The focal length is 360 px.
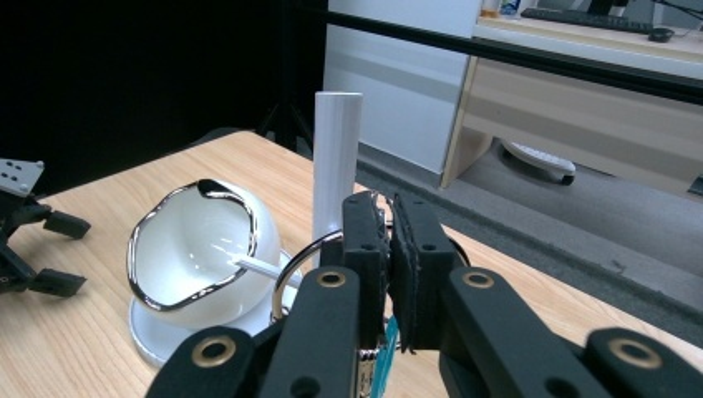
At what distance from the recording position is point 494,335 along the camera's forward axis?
56 millimetres

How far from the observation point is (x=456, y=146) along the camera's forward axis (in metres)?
1.589

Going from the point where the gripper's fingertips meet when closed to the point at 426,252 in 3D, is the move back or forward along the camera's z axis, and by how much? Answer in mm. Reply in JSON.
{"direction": "back", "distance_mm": 36}

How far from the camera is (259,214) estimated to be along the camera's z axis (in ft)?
1.044

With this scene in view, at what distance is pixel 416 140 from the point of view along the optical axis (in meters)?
1.663

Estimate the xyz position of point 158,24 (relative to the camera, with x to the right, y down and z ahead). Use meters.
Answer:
(-0.602, -0.547, 1.119)

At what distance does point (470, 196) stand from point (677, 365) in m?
1.687

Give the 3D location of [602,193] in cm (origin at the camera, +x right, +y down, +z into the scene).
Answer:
(125.3, -2.7, 178.1)

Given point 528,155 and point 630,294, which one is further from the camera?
point 528,155

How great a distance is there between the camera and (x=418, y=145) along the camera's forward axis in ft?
5.485

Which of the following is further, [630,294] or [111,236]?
[630,294]

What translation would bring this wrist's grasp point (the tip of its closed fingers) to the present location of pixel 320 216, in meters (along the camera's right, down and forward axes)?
(-0.024, 0.002, 0.066)

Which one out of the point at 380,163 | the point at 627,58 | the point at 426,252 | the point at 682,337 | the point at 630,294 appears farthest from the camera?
the point at 380,163

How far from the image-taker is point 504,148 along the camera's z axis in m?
2.100

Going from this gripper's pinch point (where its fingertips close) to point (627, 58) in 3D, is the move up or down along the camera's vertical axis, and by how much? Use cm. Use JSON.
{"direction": "up", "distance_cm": 39.7}

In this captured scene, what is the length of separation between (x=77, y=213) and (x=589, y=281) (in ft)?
4.855

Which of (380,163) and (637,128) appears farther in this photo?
(380,163)

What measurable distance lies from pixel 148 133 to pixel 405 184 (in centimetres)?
108.0

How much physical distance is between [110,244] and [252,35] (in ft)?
4.013

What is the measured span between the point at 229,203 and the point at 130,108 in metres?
1.025

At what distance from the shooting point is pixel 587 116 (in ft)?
4.055

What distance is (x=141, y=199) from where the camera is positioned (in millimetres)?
509

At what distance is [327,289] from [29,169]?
409mm

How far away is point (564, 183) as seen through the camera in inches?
72.12

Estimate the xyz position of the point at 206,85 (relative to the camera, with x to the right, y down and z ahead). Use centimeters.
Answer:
(-53.8, -42.2, 133.7)

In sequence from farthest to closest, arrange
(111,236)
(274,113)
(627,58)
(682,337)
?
(274,113) → (682,337) → (627,58) → (111,236)

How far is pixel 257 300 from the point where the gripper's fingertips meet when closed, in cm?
25.3
